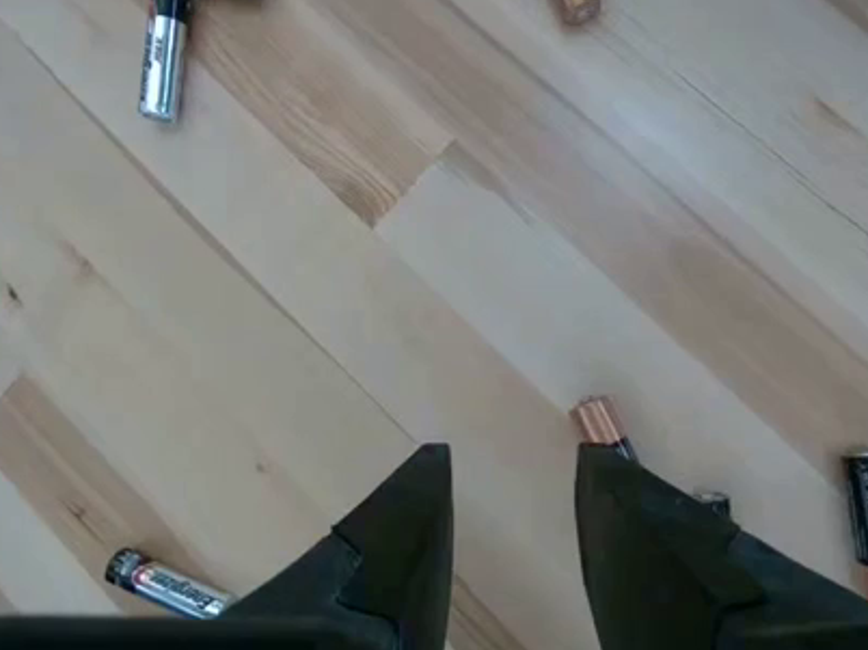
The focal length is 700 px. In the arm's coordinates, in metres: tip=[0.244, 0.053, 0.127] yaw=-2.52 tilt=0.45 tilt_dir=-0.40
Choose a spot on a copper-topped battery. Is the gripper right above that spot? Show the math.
Copper-topped battery: at (594, 413)
Going straight down, the gripper lands at: (570, 423)
Error right in the image ≈ 0.008 m
Error up in the image ≈ 0.004 m
Image right, in the arm's axes = (cos(yaw), sin(yaw)) = (cos(-2.52), sin(-2.52)) = (-0.813, -0.582)
Image up, in the arm's axes = (-sin(yaw), cos(yaw)) = (0.582, -0.813)
Move = error right × image right + error up × image up = 0.008 × (-0.813, -0.582) + 0.004 × (0.582, -0.813) = (-0.004, -0.008) m
Goal = tip + move = (0.244, 0.053) + (-0.004, -0.008) = (0.240, 0.045) m
Distance to move = √((-0.004)² + (-0.008)²) = 0.009 m
Lined up (within 0.02 m)? 0.009 < 0.02, so yes
